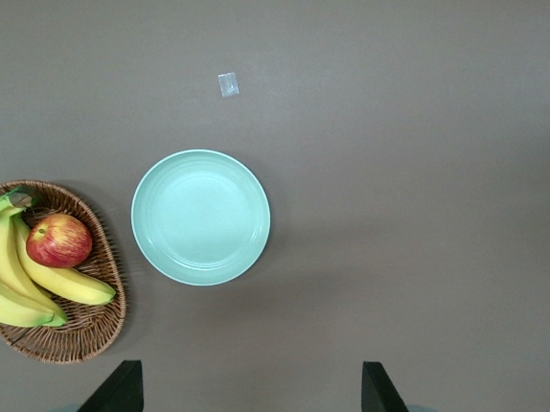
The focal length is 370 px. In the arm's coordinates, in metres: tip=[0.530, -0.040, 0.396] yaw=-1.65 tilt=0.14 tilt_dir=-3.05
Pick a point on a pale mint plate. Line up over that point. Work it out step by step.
Pale mint plate: at (200, 210)
Where the gripper would land: (263, 214)
Offset right in the image ≈ -0.092 m
Offset up in the image ≈ 0.006 m
Image right, in the arm's axes = (cos(yaw), sin(yaw)) = (cos(-1.65), sin(-1.65)) = (-0.079, -0.997)
Image up, in the arm's axes = (-sin(yaw), cos(yaw)) = (0.997, -0.079)
Move = offset right × image right + offset up × image up = -0.092 × (-0.079, -0.997) + 0.006 × (0.997, -0.079) = (0.013, 0.091) m
New position = tip + move = (0.530, -0.040) + (0.013, 0.091) = (0.543, 0.051) m
Distance to move = √(0.013² + 0.091²) = 0.092 m
Already lined up (within 0.02 m)? 0.092 ≥ 0.02, so no
